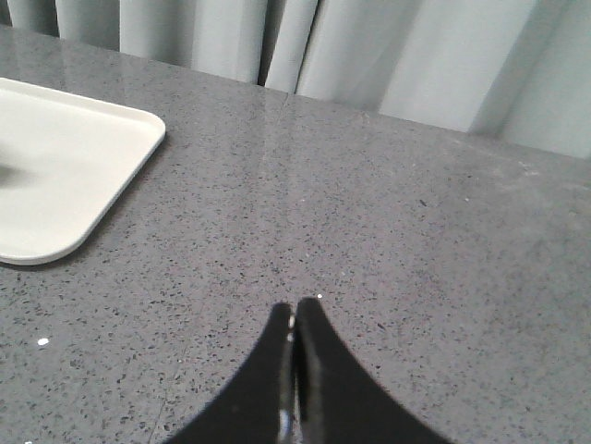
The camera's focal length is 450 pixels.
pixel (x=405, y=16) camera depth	561 mm
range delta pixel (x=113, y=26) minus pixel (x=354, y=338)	320 mm
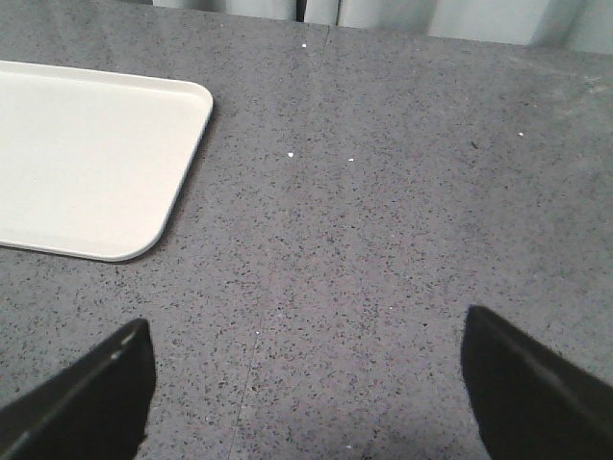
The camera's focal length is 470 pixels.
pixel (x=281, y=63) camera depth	538 mm
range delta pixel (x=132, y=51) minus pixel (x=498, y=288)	173 mm
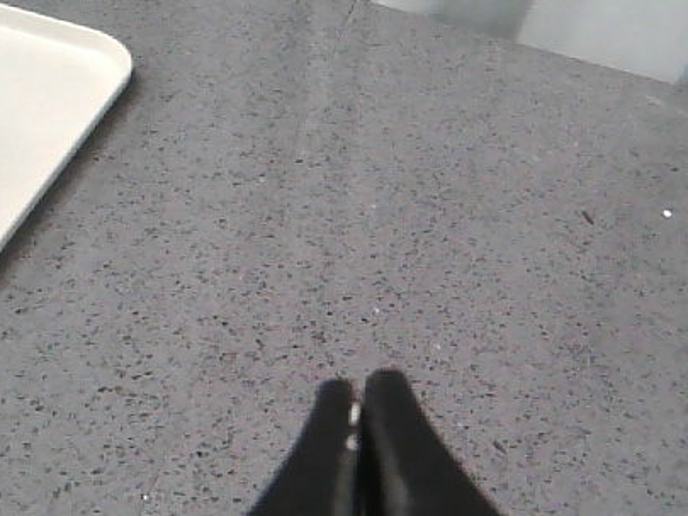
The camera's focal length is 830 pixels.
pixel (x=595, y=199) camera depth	474 mm
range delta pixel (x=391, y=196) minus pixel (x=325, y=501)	354 mm
